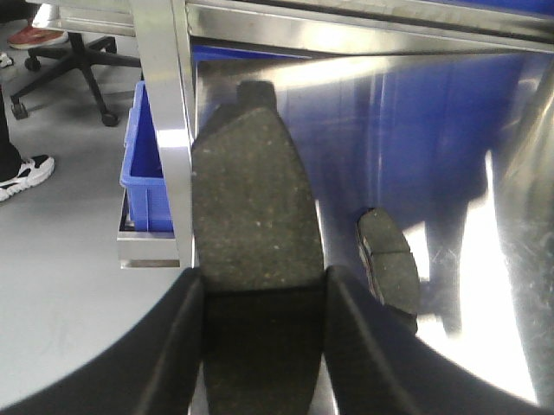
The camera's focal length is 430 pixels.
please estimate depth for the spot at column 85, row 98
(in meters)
1.806 meters or so.
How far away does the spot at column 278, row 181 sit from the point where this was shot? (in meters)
Around 0.111 meters.
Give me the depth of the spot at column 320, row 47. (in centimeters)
Close to 58.0 centimeters.
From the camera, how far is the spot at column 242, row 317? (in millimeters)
Around 115 millimeters.
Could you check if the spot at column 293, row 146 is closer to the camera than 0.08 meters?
nope
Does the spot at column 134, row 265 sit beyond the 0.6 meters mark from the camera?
yep
